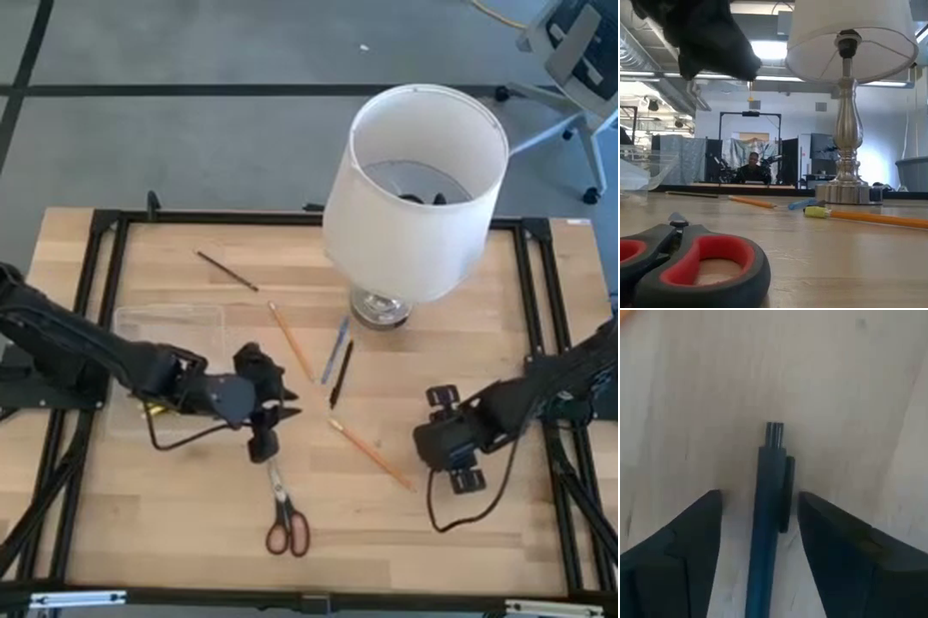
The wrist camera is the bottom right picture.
Input: Is it an upward or downward move in the gripper's image to point at the dark pen at (767, 498)?
Output: Up.
